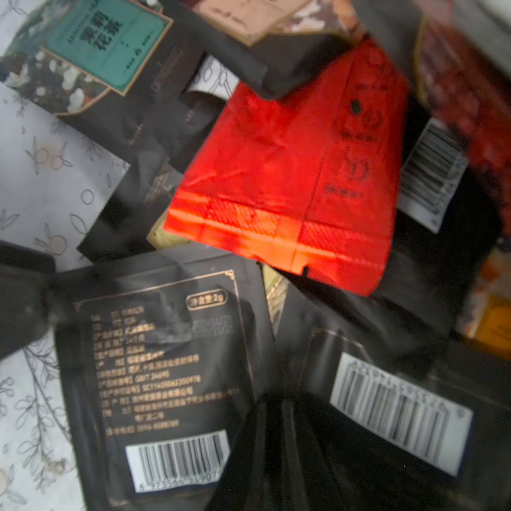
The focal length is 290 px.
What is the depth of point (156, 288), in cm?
9.9
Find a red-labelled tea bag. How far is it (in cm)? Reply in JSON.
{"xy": [288, 192], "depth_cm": 7.2}
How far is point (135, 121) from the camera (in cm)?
11.7
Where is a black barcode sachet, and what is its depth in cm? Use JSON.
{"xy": [415, 419], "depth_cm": 7.7}
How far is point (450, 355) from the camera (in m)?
0.08
